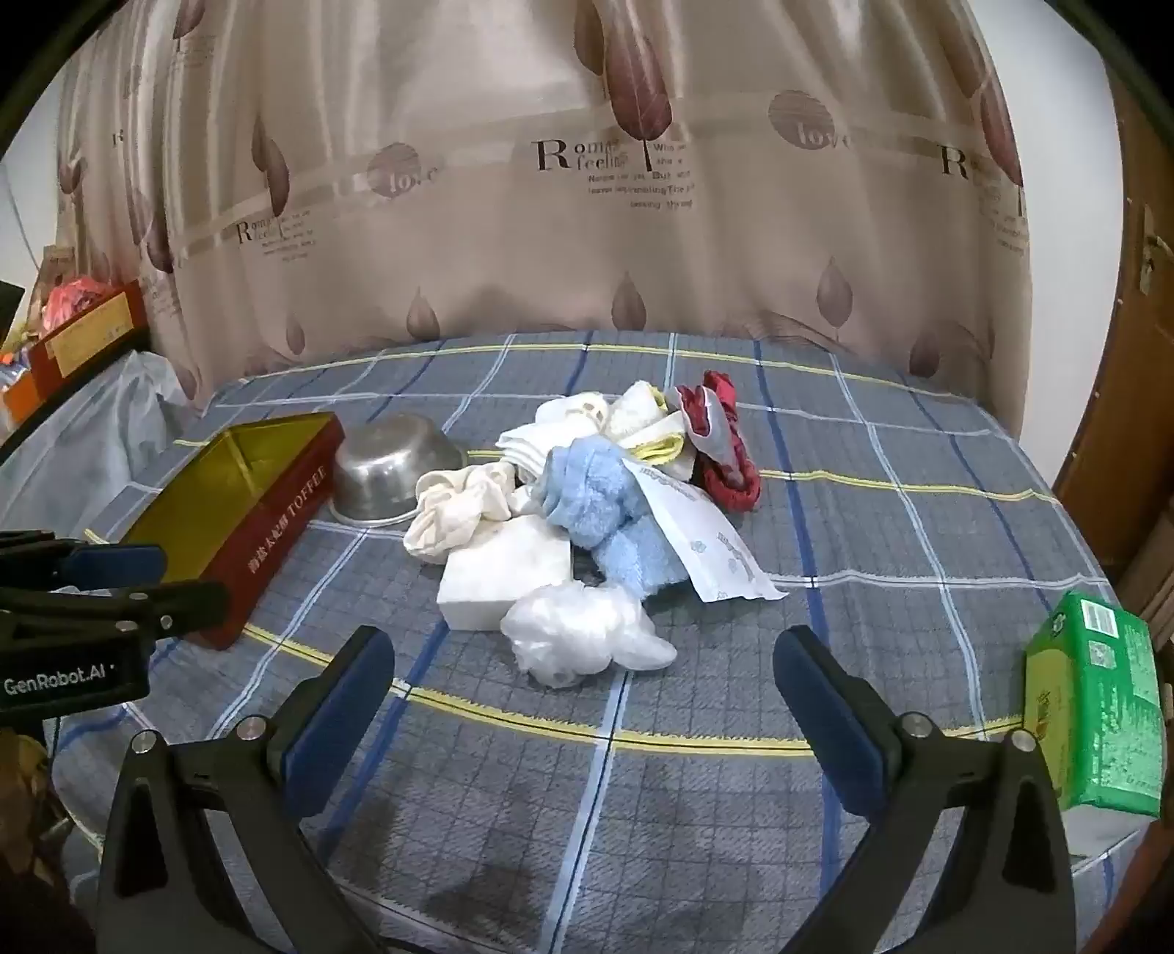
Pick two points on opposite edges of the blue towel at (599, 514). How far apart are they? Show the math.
True span ~ 9.0 cm
Opposite edges: (564, 447), (644, 598)
Span in pixels = sqrt((644 - 564)**2 + (598 - 447)**2) = 171 px
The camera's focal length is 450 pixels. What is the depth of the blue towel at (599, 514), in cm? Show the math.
Depth = focal length * true span / span in pixels = 450 * 9.0 / 171 = 23.7 cm
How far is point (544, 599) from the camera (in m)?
0.20
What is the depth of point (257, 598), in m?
0.25
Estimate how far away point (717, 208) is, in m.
0.43
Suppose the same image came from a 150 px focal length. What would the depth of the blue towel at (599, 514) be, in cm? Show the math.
Depth = focal length * true span / span in pixels = 150 * 9.0 / 171 = 7.9 cm
